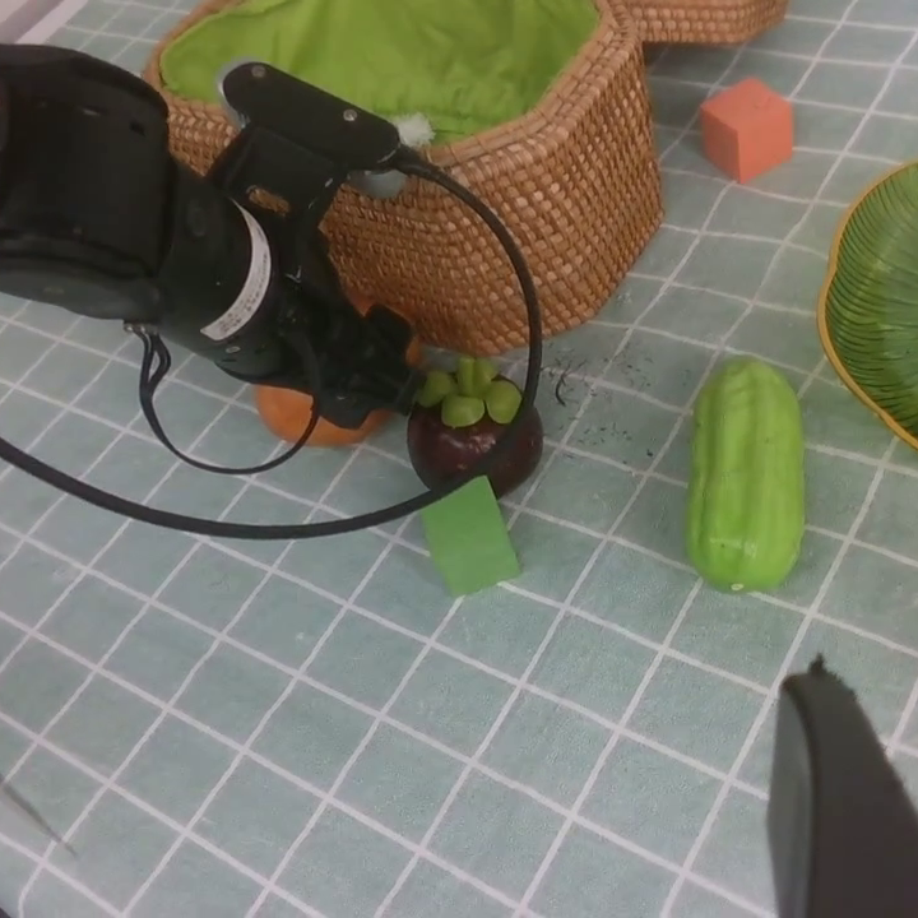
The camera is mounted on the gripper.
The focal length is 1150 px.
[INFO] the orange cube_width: 5.3 centimetres
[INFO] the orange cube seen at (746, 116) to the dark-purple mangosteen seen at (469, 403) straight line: 25.5 centimetres
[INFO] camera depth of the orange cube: 64.4 centimetres
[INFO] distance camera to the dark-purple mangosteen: 52.7 centimetres
